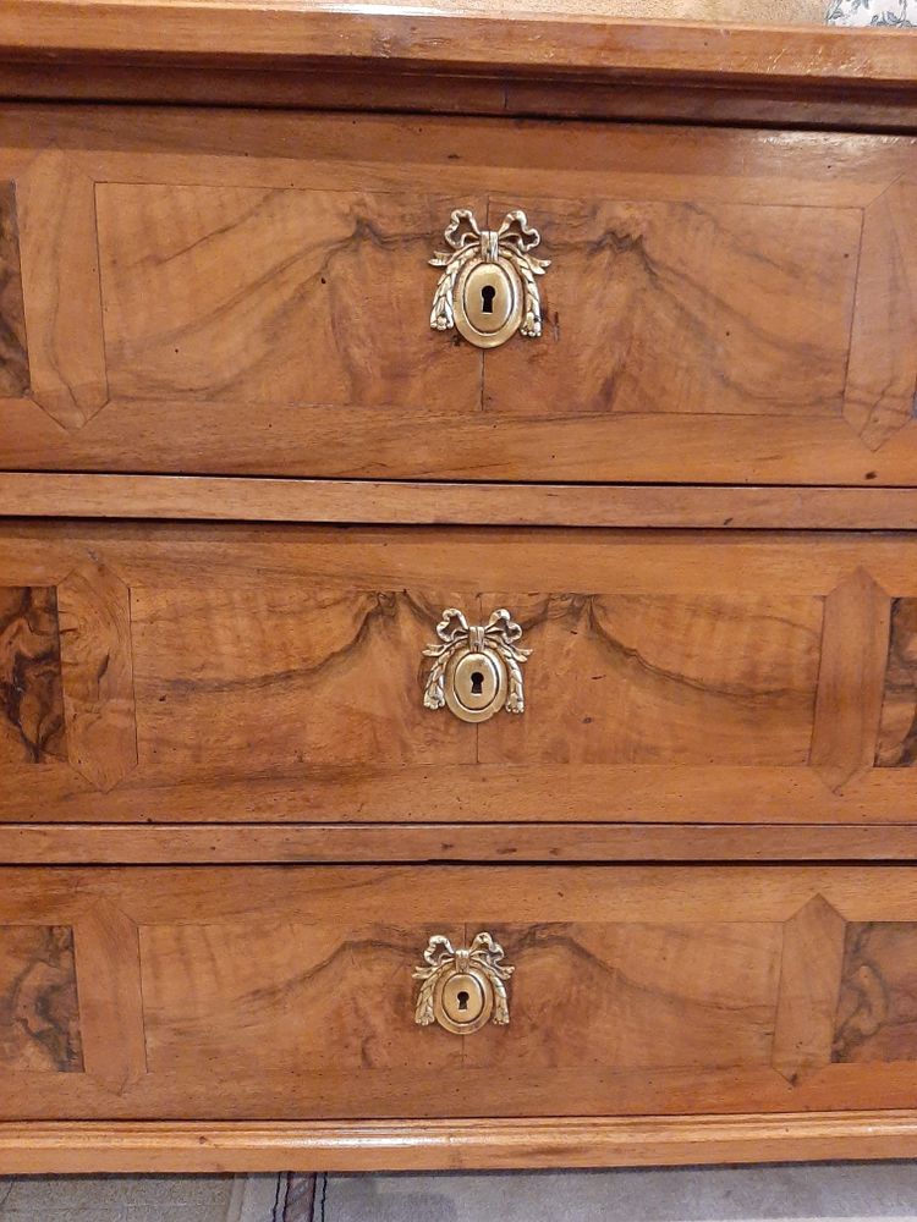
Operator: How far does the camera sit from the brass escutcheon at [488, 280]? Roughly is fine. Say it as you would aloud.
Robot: sixty-three centimetres
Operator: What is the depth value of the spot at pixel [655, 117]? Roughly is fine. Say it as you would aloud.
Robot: sixty-two centimetres
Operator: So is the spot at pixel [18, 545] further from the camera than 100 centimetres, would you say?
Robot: nope
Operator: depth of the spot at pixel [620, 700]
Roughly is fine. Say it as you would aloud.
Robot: sixty-nine centimetres
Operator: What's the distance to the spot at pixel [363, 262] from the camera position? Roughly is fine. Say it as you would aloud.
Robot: sixty-three centimetres
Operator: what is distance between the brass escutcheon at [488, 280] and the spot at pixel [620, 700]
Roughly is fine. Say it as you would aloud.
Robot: twenty-five centimetres
